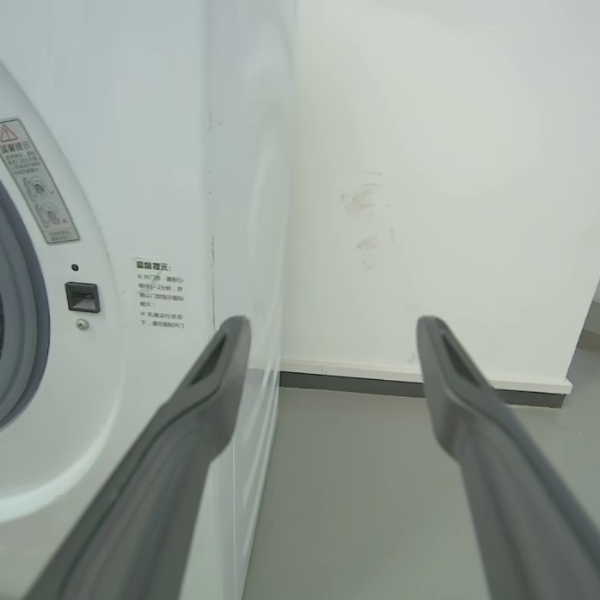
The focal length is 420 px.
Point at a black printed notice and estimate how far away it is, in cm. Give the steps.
Pixel: (162, 293)
Opposite edges: (158, 261), (164, 328)
Size in pixels = sqrt((164 - 158)**2 + (328 - 261)**2) = 67 px
Physical size ~ 4.8 cm
Depth = focal length * physical size / size in pixels = 420 * 4.8 / 67 = 30.1 cm
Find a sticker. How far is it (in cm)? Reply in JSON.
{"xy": [6, 131], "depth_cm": 26.2}
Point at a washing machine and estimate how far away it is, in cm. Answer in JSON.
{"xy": [37, 174], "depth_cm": 27.3}
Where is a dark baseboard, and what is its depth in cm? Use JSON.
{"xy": [292, 379], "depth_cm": 104.0}
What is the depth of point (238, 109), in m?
0.307
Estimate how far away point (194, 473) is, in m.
0.076
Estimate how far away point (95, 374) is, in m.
0.336
